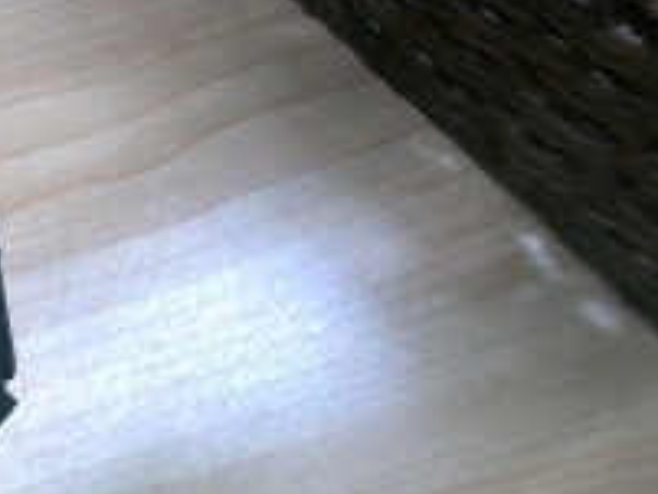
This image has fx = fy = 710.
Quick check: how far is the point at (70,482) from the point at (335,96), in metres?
0.105
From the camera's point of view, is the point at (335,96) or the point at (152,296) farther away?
point at (335,96)
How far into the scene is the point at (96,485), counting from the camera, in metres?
0.137
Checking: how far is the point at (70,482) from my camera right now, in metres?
0.137
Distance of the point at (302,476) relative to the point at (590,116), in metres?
0.087
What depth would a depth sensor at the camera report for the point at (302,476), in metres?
0.140
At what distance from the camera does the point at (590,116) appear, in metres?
0.128
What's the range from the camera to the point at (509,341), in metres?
0.153
